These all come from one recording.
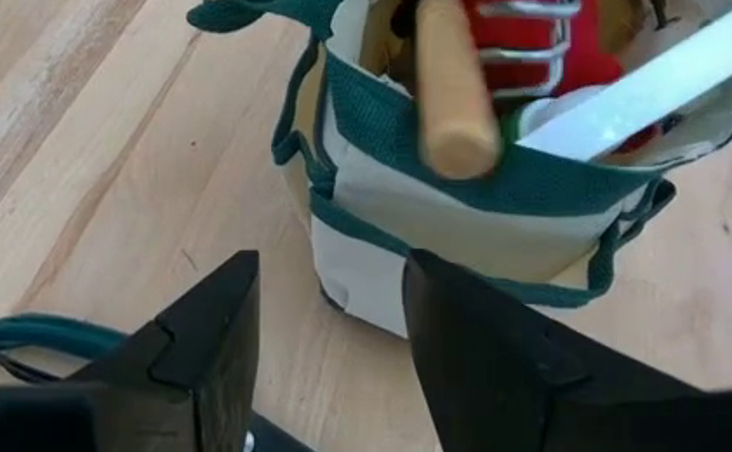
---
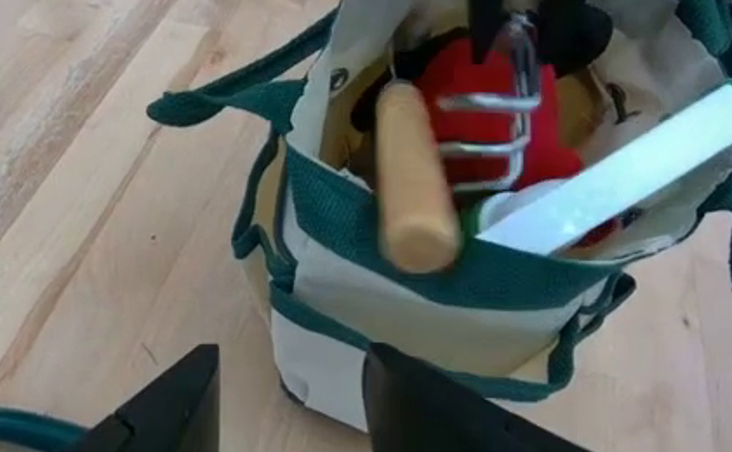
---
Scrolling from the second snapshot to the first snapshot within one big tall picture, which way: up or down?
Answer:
down
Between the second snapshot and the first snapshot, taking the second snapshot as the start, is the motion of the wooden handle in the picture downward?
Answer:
no
